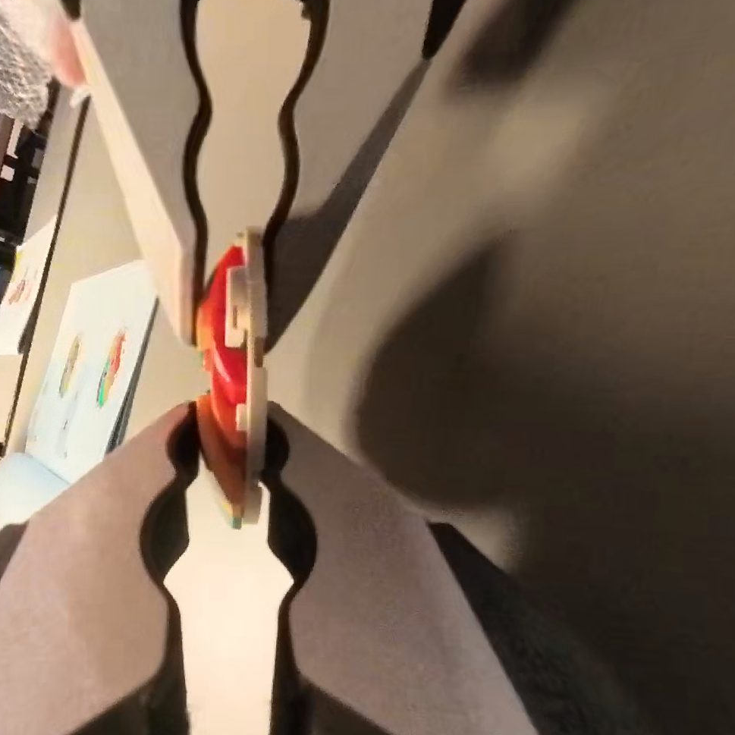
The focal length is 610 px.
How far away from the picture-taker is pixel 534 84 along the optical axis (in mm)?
154

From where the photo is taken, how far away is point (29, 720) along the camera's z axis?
0.055 m

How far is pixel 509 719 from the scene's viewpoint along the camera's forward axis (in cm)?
6.7

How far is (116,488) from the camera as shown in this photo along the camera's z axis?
0.094 meters

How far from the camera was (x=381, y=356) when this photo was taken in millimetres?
160

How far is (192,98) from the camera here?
11.9 cm

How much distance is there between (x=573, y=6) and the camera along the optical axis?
15.4 centimetres

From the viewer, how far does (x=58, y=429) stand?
33.9 centimetres
